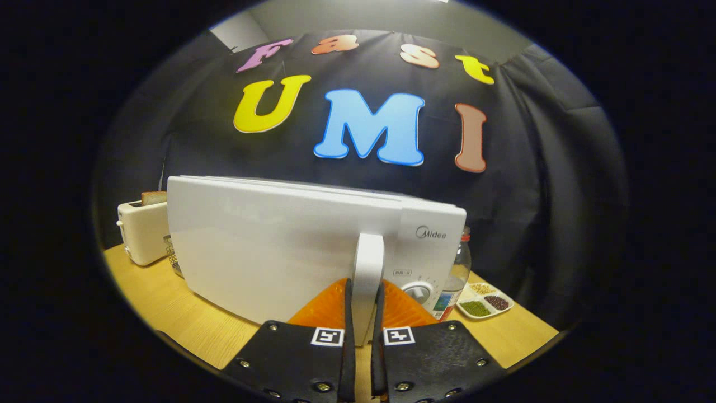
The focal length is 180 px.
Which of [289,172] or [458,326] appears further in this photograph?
[289,172]

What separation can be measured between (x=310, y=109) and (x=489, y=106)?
0.712m

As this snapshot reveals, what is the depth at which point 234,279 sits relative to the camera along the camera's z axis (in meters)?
0.148

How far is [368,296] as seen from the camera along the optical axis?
0.382 ft

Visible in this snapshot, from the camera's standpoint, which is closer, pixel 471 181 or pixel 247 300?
pixel 247 300

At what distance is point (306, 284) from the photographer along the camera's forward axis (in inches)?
5.68

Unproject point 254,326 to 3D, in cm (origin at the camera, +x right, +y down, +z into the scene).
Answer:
(-16.4, 20.2, 18.2)

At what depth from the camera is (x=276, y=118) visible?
51.6cm

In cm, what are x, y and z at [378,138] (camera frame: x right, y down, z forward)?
(4.6, -24.7, 52.2)

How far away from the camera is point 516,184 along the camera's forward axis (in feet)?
1.736

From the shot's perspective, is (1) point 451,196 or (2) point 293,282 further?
(1) point 451,196

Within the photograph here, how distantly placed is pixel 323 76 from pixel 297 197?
0.679 m

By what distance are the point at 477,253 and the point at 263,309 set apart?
0.684 meters

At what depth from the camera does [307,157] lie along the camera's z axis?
537mm

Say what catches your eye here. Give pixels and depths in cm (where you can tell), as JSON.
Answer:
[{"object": "control dial", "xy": [417, 291], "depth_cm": 14.8}, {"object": "pale wooden table", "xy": [168, 302]}, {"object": "glossy white box-shaped microwave", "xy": [268, 251], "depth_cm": 14.1}, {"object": "clear plastic bottle", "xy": [456, 280]}]

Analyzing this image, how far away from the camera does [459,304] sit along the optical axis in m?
0.284

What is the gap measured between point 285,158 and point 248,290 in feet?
1.640

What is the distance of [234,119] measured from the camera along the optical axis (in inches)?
19.83
